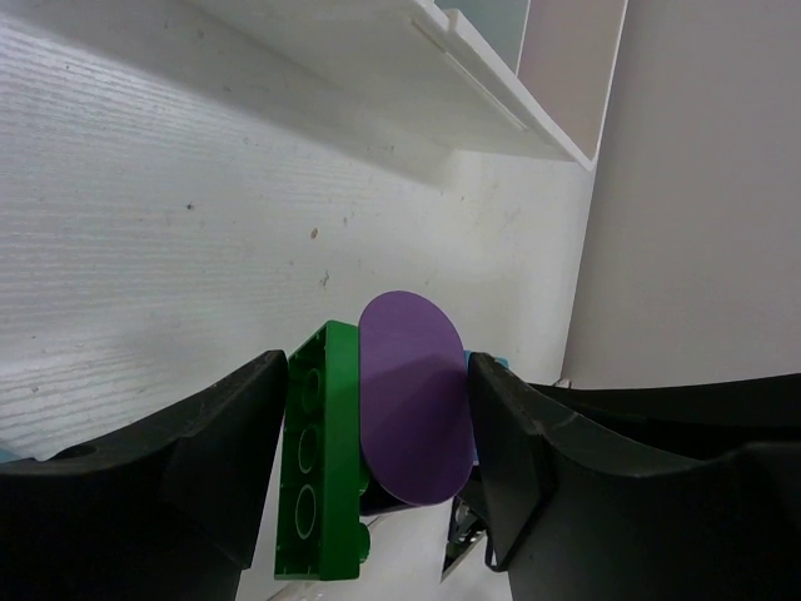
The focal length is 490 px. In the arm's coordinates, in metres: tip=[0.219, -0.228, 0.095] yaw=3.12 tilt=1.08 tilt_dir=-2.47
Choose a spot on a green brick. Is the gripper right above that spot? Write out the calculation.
Green brick: pixel (319, 465)
Spot straight below the gripper: (383, 360)
Offset right in the image ≈ -0.039 m
Offset up in the image ≈ -0.011 m
Image right, in the arm's axes = (cos(yaw), sin(yaw)) = (cos(3.12), sin(3.12)) = (-1.000, 0.022)
Image up, in the arm's axes = (-sin(yaw), cos(yaw)) = (-0.022, -1.000)
Move = offset right * image right + offset up * image up = -0.039 * (-1.000, 0.022) + (-0.011) * (-0.022, -1.000) = (0.039, 0.010) m
Goal = tip + move = (0.219, -0.228) + (0.039, 0.010) = (0.258, -0.218) m
Length of the move = sqrt(0.039^2 + 0.010^2) = 0.040 m
Lined up (within 0.02 m)? 0.040 >= 0.02, so no
